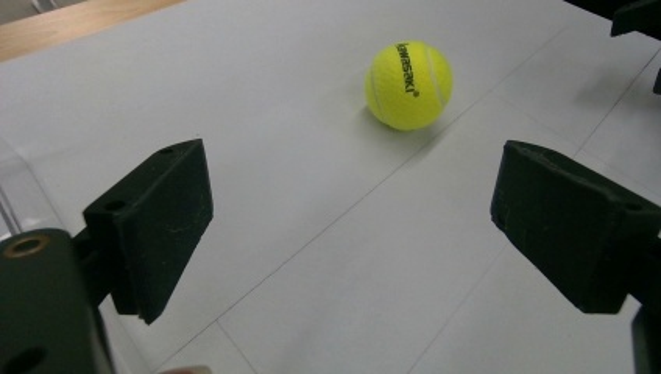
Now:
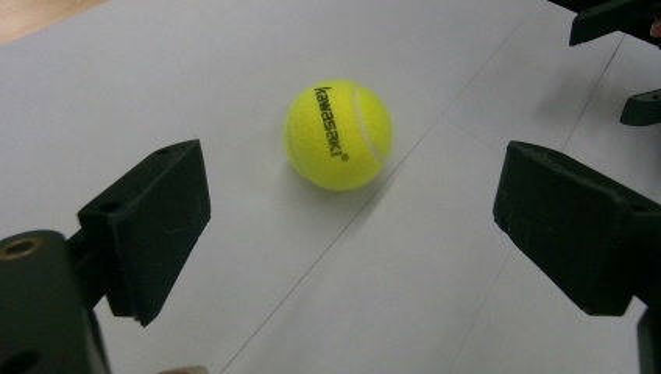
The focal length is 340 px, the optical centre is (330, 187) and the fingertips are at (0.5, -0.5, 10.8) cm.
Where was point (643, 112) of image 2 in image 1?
out of view
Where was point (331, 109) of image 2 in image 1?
[409, 57]
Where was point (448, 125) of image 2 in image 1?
[495, 98]
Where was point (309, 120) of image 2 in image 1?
[391, 65]
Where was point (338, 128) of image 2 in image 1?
[413, 70]
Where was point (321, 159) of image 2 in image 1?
[397, 95]
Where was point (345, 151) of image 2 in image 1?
[417, 89]
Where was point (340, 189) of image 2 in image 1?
[406, 128]
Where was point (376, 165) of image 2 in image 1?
[438, 107]
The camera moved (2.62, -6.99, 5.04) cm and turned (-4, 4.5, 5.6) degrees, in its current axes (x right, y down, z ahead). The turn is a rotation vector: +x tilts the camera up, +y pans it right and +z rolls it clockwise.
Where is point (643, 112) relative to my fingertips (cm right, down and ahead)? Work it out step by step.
Same point in image 1: out of view, so can't triangulate
Depth by eye ≈ 20.4 cm
Right of the camera ≈ 19.0 cm
Down from the camera ≈ -4.5 cm
Offset = (right, down, depth) − fingertips = (19.0, -4.5, 20.4) − (0.5, -0.5, 10.8) = (18.5, -4.0, 9.6) cm
Between the fingers? no
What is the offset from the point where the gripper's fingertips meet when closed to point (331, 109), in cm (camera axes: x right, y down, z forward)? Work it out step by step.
Same point in image 1: (409, 57)
Lens distortion: small
With the camera's turn undone = (409, 57) rotated by (4, -4.5, -5.6) degrees = (369, 25)
Parallax in y = 25 − 109 = -84 px
Pixels from centre = 25 − 187 = -162 px
Depth = (focal length × move down − pixels from centre × move ahead) ÷ parallax = (340 × (-6.99) − (-162) × 5.04) ÷ (-84) = (-2376.6 − (-816.48)) ÷ (-84) = -1560.12 ÷ (-84) = 18.6 cm
Right of the camera = (x − centre x) × depth ÷ focal length = (331 − 330) × 18.6 ÷ 340 = 0.1 cm
Down from the camera = (y − centre y) × depth ÷ focal length = (109 − 187) × 18.6 ÷ 340 = -4.3 cm
Offset = (right, down, depth) − fingertips = (0.1, -4.3, 18.6) − (0.5, -0.5, 10.8) = (-0.4, -3.8, 7.8) cm
Between the fingers? no
